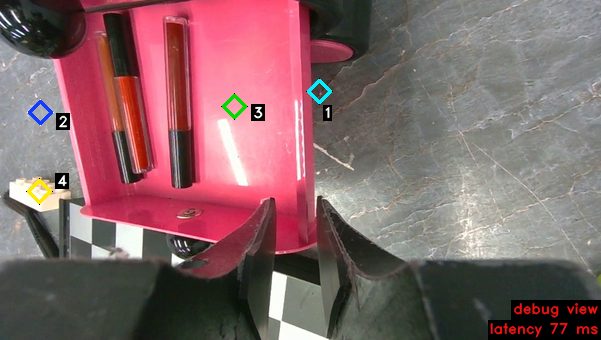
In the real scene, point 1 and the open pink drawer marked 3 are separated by 8 cm, point to point.
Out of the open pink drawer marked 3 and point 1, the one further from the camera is point 1.
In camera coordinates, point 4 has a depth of 35 cm.
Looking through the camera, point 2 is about 38 cm away.
